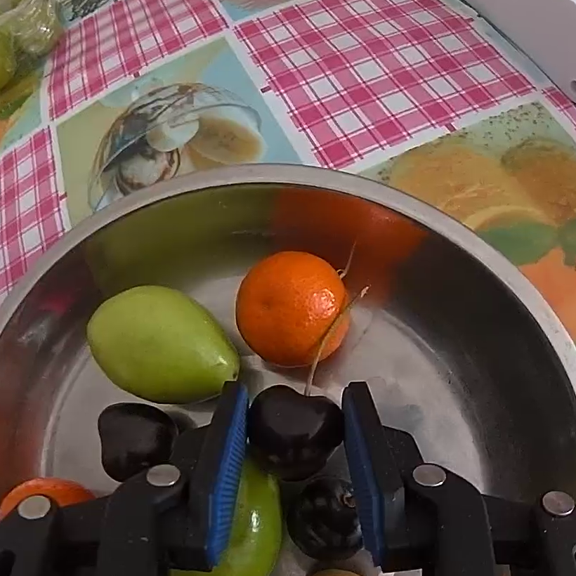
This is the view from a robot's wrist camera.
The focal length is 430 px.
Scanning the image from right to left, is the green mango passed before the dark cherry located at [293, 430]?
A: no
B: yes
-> A
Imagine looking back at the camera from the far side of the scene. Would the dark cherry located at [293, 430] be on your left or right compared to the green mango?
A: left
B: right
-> A
